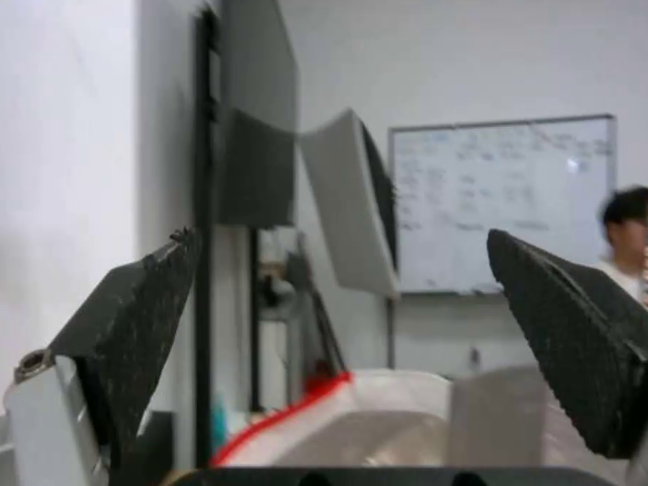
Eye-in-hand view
the spot at 188,412-the spot at 474,341 closer to camera	The spot at 188,412
depth reading for the spot at 530,41	2.70 metres
closer: the spot at 476,29 or the spot at 294,293	The spot at 294,293
